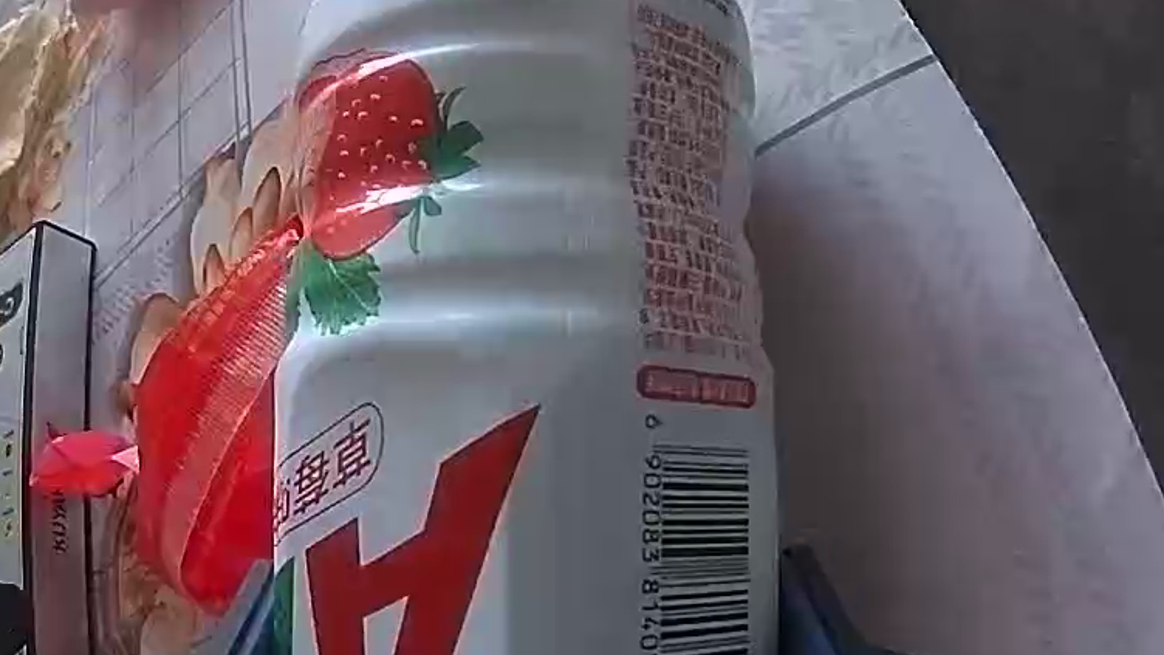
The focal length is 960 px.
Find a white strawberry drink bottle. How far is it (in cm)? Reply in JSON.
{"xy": [520, 386], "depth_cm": 9.1}
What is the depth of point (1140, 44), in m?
0.524
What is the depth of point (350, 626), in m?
0.092
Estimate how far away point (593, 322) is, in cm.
9.4
